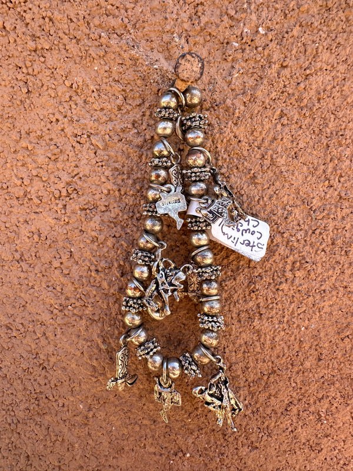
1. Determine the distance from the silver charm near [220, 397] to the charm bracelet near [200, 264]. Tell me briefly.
Best guess: 0.041 metres.
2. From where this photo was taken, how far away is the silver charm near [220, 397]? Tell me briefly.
0.135 metres from the camera.
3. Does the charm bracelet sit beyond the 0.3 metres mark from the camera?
No.
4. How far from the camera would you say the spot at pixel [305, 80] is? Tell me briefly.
About 0.140 metres from the camera.
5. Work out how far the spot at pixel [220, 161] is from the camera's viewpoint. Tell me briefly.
0.142 metres, roughly.
